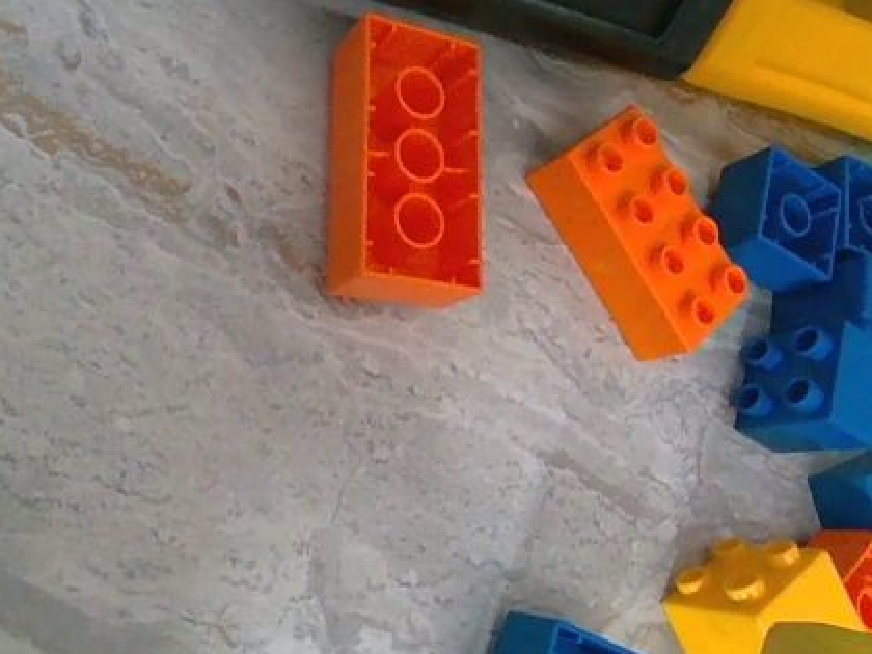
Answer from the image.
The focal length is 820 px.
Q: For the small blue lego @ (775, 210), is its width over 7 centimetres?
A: No
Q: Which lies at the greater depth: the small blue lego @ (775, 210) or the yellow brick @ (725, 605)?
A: The small blue lego
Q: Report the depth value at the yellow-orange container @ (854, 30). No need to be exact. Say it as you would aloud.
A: Twenty-three centimetres
